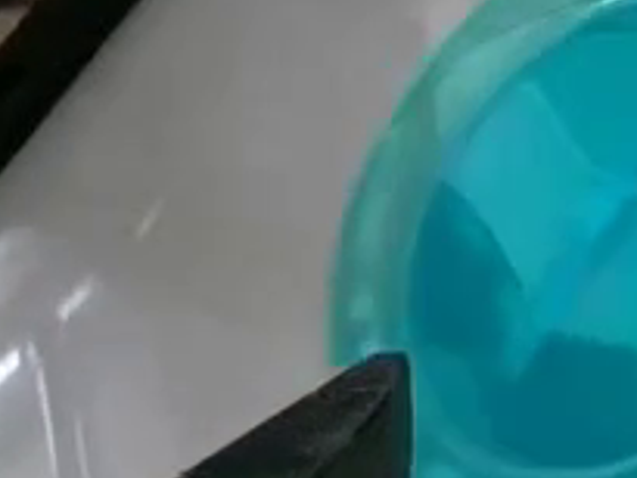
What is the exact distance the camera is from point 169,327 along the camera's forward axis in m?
0.367

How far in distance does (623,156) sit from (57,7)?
37.8cm

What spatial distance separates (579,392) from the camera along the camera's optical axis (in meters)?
0.216

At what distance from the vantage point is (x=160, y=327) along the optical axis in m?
0.370

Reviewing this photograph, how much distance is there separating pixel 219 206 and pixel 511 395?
0.571 feet

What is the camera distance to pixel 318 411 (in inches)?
3.66

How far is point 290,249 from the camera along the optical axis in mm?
332

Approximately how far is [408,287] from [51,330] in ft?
0.677

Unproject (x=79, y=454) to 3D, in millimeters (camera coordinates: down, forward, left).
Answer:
(75, 374, 79)

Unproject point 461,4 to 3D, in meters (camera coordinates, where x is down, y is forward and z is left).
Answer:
(-0.075, 0.320, -0.046)

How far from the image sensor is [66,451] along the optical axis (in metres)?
0.382

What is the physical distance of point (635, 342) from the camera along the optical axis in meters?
0.210

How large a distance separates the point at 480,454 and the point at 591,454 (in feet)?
0.097

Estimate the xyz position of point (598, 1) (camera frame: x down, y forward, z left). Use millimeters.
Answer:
(-63, 258, -74)

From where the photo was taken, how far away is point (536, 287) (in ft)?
0.789

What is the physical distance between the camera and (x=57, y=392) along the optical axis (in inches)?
15.97

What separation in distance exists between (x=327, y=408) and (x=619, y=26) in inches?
7.53
